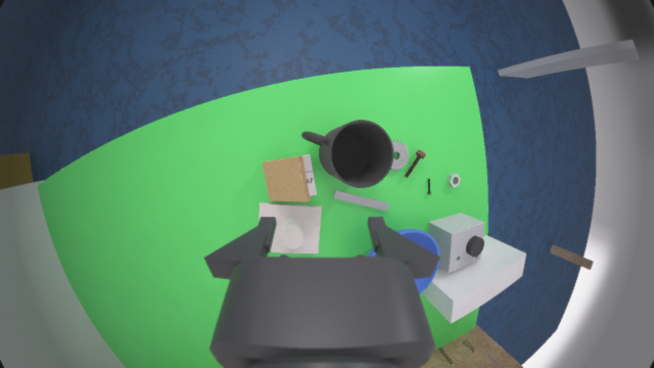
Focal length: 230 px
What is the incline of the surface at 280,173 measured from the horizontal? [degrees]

45

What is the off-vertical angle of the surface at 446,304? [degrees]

0

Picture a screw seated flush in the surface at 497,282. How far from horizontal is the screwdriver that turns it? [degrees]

89

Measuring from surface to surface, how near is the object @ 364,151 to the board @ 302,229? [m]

0.054

